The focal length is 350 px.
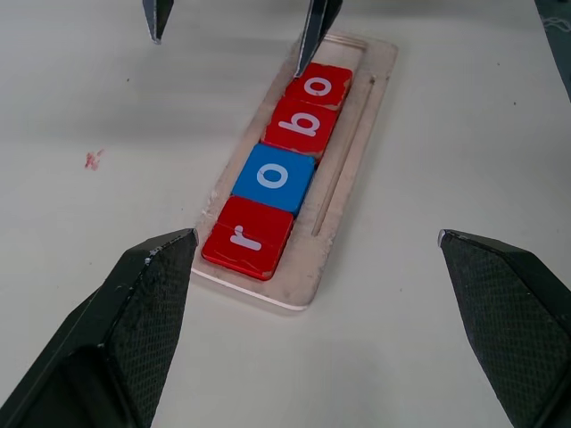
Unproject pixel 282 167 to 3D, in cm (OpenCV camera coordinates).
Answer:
(-0.2, -2.3, 16.8)

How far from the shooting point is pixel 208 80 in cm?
20.9

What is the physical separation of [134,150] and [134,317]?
0.141 meters

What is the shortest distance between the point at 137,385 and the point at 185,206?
0.110 m

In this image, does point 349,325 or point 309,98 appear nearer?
point 349,325

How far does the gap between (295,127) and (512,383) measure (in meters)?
0.139

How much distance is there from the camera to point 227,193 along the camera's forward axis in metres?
0.166

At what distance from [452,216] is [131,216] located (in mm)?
153

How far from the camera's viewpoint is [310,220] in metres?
0.161

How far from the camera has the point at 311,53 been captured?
180 millimetres

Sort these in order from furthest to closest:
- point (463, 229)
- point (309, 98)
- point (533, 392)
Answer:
point (309, 98), point (463, 229), point (533, 392)

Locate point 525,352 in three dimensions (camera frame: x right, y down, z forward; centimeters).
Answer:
(4.6, 2.7, 6.7)

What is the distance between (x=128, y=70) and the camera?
0.212 meters

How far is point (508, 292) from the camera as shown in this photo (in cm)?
7.2

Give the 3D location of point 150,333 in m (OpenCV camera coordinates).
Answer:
(-0.028, 0.024, 0.072)

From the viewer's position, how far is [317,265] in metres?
0.151

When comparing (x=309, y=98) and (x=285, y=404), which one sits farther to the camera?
(x=309, y=98)

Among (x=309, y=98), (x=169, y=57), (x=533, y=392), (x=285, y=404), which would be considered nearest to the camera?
(x=533, y=392)

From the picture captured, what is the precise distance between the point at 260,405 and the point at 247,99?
15.6cm

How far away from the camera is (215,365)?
13.7 cm

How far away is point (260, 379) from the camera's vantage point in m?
0.135

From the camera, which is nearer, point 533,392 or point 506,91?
point 533,392
